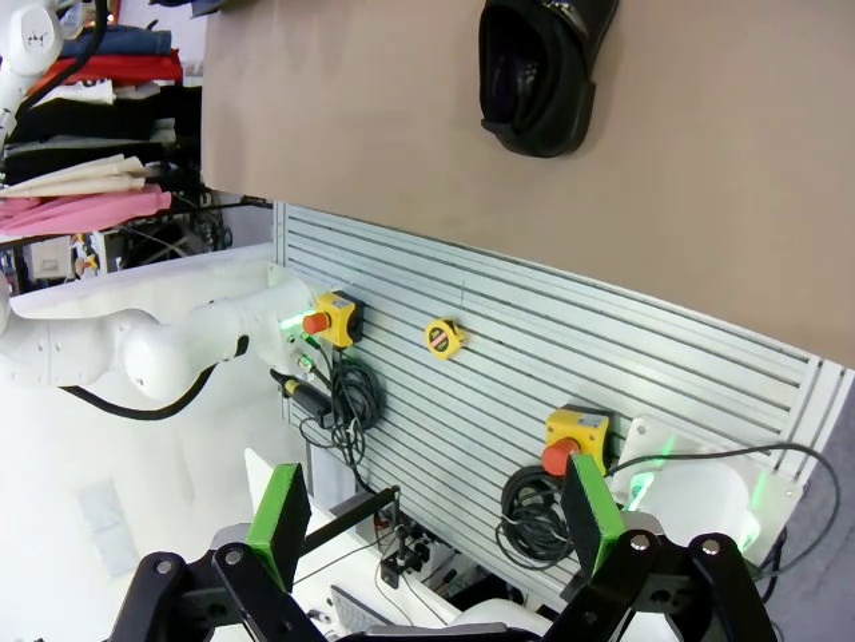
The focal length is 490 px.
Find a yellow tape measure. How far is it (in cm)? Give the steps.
Pixel: (444, 337)
Opposite edges: (429, 324), (457, 351)
Size in pixels = sqrt((457 - 429)^2 + (351 - 324)^2) = 39 px
True size: about 6.1 cm
Distance from the camera = focal length * true size / size in pixels = 490 * 6.1 / 39 = 76.6 cm
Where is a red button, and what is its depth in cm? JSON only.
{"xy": [315, 321], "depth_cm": 83.0}
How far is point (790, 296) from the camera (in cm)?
31.0
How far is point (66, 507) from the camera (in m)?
1.62
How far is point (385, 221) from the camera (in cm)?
58.9
